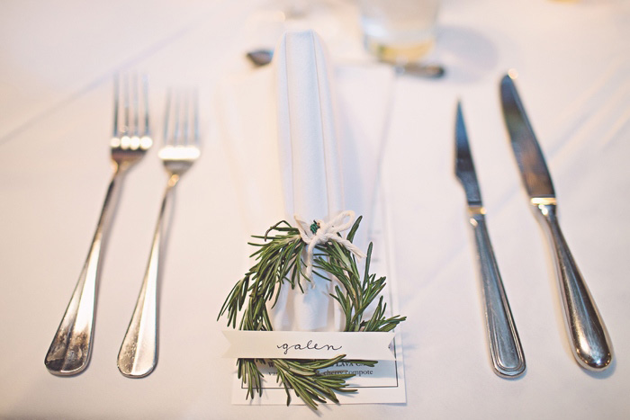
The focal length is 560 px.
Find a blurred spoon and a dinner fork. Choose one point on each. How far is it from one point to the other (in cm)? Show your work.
Blurred spoon: at (400, 67), depth ≈ 45.2 cm
Dinner fork: at (85, 290), depth ≈ 32.7 cm
Gap in the image plane ≈ 26.2 cm
Depth gap = 45.2 − 32.7 = 12.5 cm
Straight-line distance = √(gap in the image plane² + depth gap²) = √(26.2² + 12.5²) = 29.0 cm
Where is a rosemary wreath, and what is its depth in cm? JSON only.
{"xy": [291, 271], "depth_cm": 30.3}
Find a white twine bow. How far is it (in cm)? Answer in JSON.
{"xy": [327, 236], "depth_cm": 28.6}
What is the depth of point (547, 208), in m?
0.365
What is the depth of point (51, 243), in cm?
35.5
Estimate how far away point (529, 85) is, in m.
0.443
